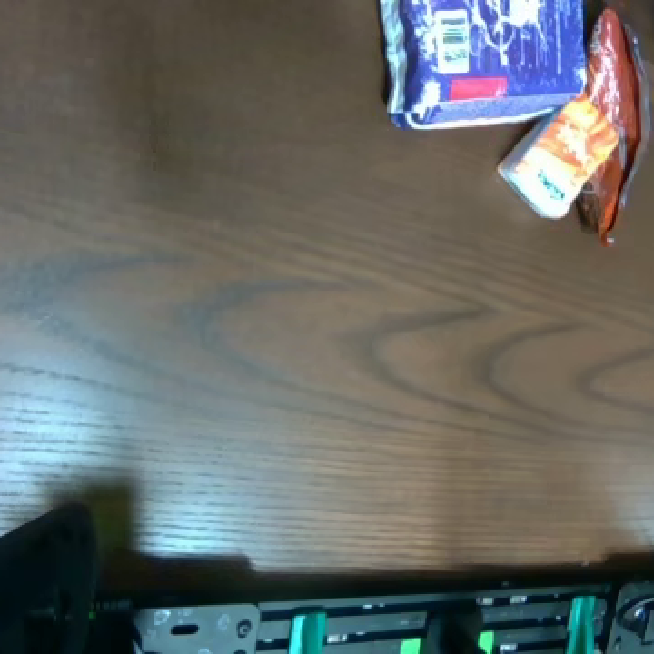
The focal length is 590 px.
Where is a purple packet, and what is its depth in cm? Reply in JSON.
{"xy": [487, 55], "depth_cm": 34.7}
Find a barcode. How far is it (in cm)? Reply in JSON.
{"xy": [447, 66], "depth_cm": 33.9}
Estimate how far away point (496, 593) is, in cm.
44.9
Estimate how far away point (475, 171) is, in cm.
41.8
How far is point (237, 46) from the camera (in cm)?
34.2
